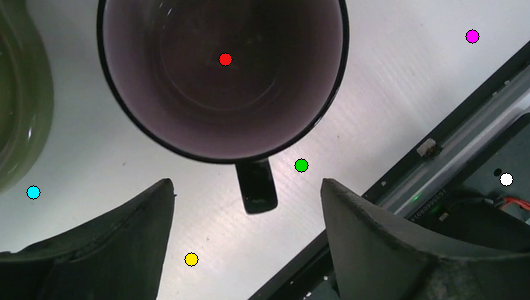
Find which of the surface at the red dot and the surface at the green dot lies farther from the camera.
the surface at the green dot
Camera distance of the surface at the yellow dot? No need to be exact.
Looks like 0.23 m.
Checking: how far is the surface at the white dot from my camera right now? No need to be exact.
0.24 m from the camera.
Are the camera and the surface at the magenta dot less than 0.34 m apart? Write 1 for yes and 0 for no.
1
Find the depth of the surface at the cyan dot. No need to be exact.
Depth: 0.20 m.
